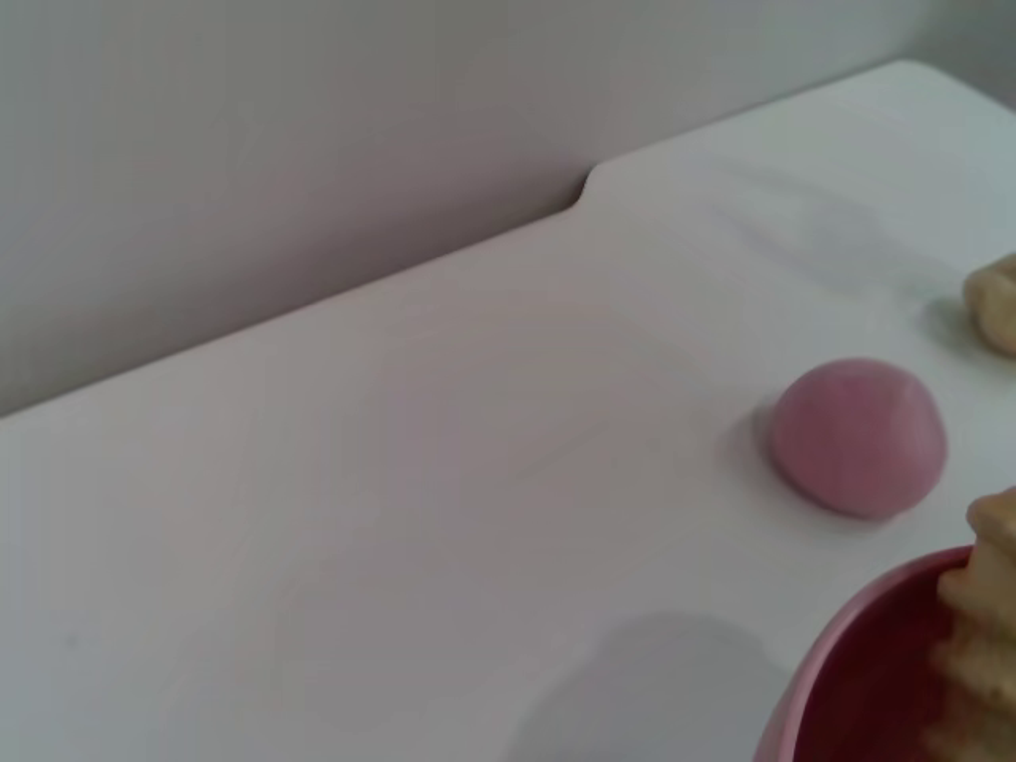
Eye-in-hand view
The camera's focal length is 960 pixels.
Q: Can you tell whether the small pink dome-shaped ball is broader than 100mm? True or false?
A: False.
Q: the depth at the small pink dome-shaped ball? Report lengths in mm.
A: 354mm.
